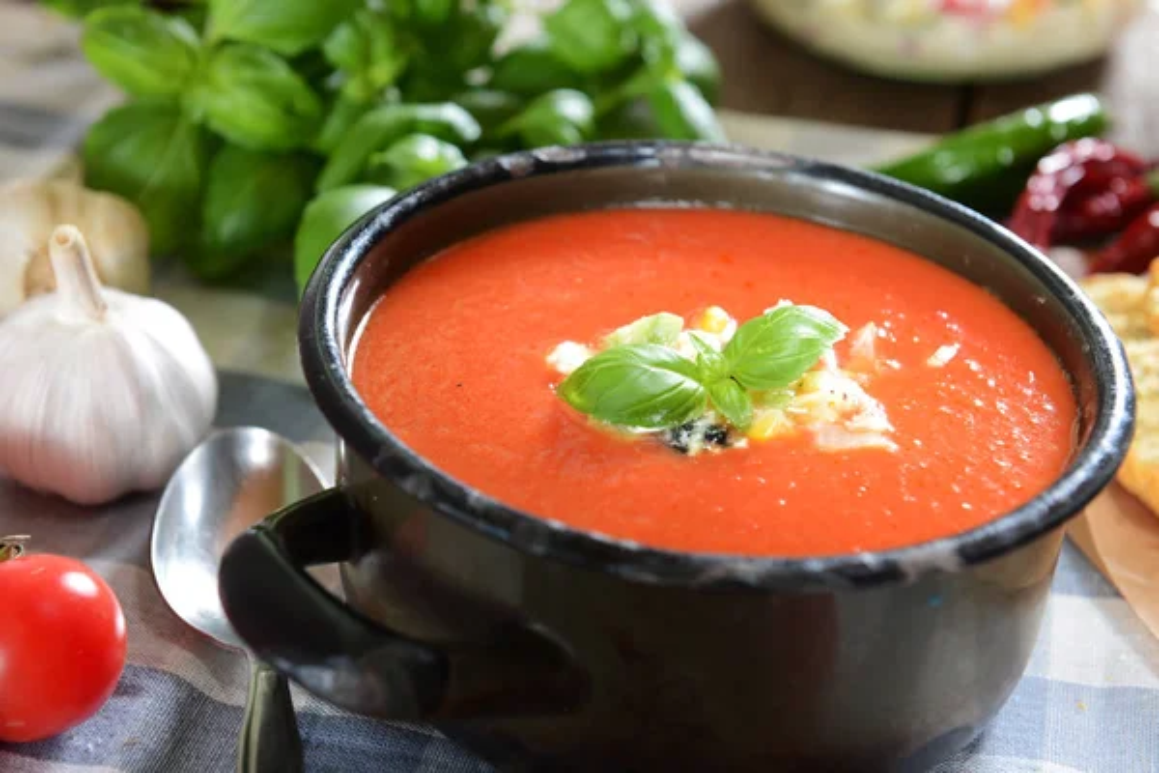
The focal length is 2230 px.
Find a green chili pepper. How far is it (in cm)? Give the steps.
Position in the image: (999, 153)
Edge pixels: (881, 172), (1103, 111)
Apparent size = sqrt((1103 - 881)^2 + (172 - 111)^2) = 230 px
Real size: about 5.8 cm
Distance from the camera = focal length * real size / apparent size = 2230 * 5.8 / 230 = 56.2 cm
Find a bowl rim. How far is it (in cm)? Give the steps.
Position in the image: (704, 565)
Edge pixels: (298, 333), (1127, 443)
Apparent size = sqrt((1127 - 298)^2 + (443 - 333)^2) = 836 px
Real size: about 13.1 cm
Distance from the camera = focal length * real size / apparent size = 2230 * 13.1 / 836 = 34.9 cm
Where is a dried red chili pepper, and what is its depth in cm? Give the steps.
Position in the image: (1069, 182)
Edge pixels: (1009, 227), (1117, 147)
Apparent size = sqrt((1117 - 1009)^2 + (227 - 147)^2) = 134 px
Real size: about 3.3 cm
Distance from the camera = focal length * real size / apparent size = 2230 * 3.3 / 134 = 54.9 cm
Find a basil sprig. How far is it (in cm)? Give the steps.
Position in the image: (707, 375)
Edge pixels: (568, 402), (847, 329)
Apparent size = sqrt((847 - 568)^2 + (402 - 329)^2) = 288 px
Real size: about 4.9 cm
Distance from the camera = focal length * real size / apparent size = 2230 * 4.9 / 288 = 37.9 cm
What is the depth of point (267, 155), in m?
0.518
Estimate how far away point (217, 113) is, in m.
0.506
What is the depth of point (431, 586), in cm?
35.6
